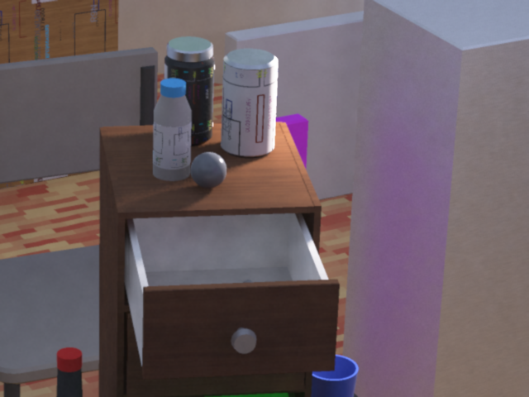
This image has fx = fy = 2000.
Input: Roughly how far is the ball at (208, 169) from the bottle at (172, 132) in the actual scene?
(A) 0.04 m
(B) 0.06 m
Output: B
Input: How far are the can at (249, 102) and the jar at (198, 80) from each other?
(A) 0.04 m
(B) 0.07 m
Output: B
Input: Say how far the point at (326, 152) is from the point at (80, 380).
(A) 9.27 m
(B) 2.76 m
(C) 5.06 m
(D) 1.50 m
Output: B
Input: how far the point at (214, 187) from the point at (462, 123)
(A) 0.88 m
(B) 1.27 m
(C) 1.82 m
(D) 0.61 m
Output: B
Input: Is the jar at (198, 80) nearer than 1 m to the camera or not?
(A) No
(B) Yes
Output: A
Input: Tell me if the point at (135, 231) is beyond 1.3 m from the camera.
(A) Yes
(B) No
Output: A
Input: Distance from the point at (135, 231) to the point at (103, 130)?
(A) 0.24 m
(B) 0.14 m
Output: A
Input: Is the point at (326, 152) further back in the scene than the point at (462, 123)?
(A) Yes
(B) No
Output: A
